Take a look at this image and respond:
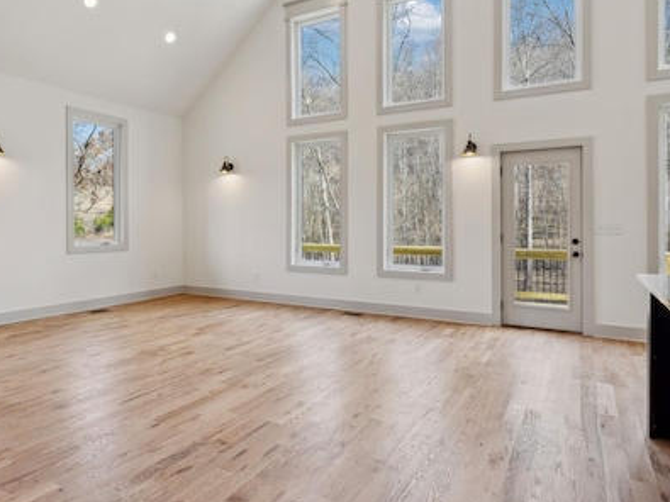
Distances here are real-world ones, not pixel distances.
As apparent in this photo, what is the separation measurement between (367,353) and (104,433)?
227 centimetres

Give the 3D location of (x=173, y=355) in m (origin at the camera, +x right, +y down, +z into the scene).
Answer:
(-1.38, 0.88, 4.12)

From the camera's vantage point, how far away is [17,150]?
5.37 meters

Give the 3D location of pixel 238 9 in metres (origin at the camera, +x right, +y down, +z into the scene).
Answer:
(-1.32, -3.29, 6.44)

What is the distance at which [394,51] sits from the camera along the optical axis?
6.09 m

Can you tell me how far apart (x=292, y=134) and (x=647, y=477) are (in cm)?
545

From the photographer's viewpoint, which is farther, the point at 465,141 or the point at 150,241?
the point at 150,241

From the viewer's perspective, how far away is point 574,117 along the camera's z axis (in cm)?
507

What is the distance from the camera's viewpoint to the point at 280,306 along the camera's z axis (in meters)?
6.68

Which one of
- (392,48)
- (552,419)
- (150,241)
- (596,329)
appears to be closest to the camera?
(552,419)

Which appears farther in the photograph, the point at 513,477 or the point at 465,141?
the point at 465,141

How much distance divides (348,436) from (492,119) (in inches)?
160

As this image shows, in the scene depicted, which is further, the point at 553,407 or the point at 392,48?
the point at 392,48

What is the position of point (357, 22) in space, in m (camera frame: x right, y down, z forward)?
(0.27, -2.93, 6.19)

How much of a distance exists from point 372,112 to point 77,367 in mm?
4335

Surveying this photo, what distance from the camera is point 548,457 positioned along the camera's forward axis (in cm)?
243

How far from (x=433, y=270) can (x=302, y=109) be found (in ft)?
9.30

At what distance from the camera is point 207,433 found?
260 centimetres

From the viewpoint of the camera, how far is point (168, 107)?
7.22 meters

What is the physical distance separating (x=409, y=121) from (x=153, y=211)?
399cm

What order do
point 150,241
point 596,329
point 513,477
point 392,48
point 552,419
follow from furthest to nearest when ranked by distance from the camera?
point 150,241, point 392,48, point 596,329, point 552,419, point 513,477

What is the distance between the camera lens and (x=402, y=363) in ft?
13.0

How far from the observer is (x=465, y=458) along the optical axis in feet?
7.84
